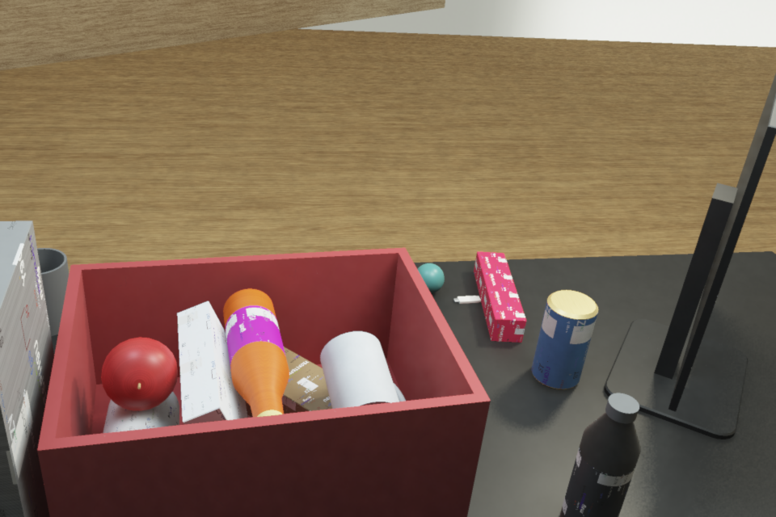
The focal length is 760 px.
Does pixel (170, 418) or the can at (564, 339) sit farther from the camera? The can at (564, 339) lies farther out.
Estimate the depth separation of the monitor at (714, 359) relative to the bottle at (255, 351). It's 31 cm deeper.
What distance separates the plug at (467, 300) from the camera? 119 cm.
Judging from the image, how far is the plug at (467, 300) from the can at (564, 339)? 24 cm
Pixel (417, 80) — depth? Looks like 429 cm.
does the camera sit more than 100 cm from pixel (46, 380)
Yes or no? no
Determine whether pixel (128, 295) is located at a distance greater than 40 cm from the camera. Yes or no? yes
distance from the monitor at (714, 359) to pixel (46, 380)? Close to 88 cm.
